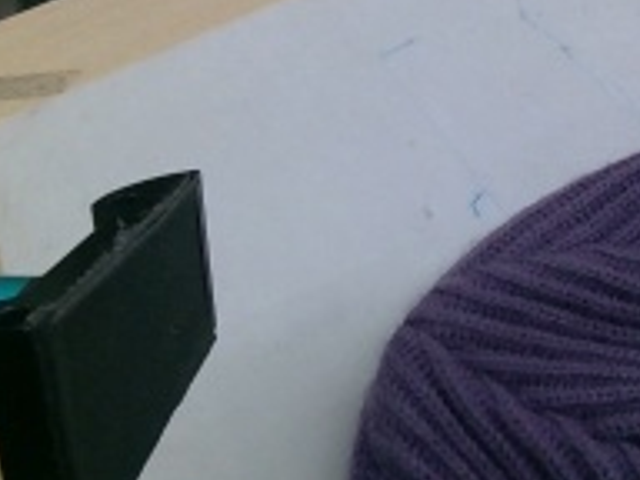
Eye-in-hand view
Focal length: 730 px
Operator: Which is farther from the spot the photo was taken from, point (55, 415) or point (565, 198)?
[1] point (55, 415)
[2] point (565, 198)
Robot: [2]
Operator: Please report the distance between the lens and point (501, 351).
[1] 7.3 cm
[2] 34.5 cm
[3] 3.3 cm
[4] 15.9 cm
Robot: [4]
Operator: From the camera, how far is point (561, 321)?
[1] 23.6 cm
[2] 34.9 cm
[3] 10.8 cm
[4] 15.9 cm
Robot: [4]
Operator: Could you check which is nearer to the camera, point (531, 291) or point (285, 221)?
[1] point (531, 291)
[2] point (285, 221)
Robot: [1]
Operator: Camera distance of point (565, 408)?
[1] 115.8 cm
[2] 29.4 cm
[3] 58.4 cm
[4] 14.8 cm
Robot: [4]
